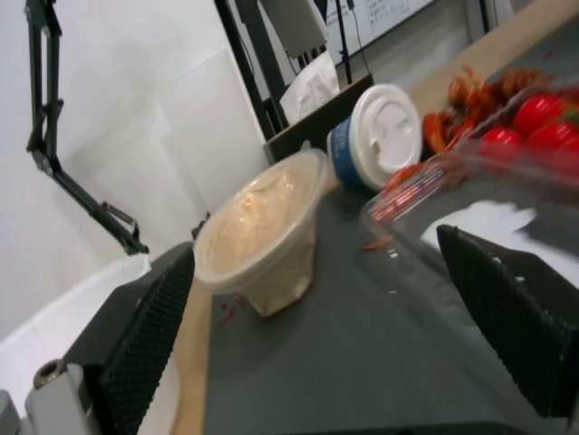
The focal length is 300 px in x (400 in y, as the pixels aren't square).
**what is the distance from camera to the spot at pixel (22, 155) minus the distance to the spot at pixel (534, 200)
[millimeters]**
Around 381 mm

**what is the distance from camera to the spot at pixel (167, 156) minus the distance to the spot at pixel (105, 373)
[millimeters]**
Around 580 mm

**what is the distance from camera to the spot at pixel (77, 99) minus the distance to the spot at pixel (485, 171)
[millimeters]**
Around 328 mm

**How far is the spot at pixel (100, 243) from me, looking through this camera? [millimeters]**
Around 661 mm

